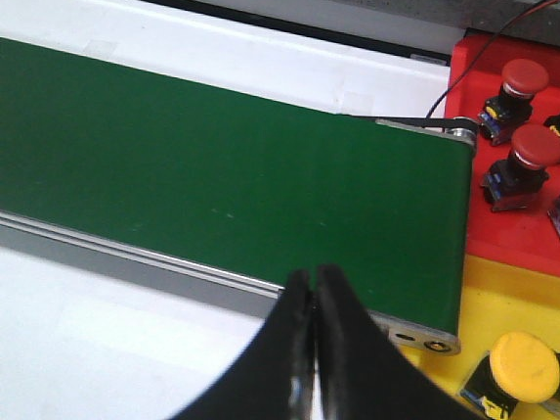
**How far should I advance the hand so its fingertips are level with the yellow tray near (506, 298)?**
approximately 21.6 centimetres

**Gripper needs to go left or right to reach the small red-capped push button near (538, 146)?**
right

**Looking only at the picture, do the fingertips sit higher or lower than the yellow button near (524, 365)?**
higher

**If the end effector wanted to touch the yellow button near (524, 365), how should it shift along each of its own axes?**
11.4 centimetres right, 12.1 centimetres down, 11.6 centimetres forward

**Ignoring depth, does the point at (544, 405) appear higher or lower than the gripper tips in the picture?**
lower

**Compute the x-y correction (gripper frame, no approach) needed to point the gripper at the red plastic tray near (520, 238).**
16.9 centimetres right, 11.9 centimetres down

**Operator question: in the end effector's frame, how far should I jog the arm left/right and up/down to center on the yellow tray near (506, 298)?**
14.6 centimetres right, 14.7 centimetres down

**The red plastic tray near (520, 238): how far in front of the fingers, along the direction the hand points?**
approximately 25.9 centimetres

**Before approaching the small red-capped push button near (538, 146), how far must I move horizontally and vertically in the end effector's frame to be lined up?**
16.5 centimetres right, 3.6 centimetres down

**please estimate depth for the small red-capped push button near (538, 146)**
approximately 36.0 centimetres

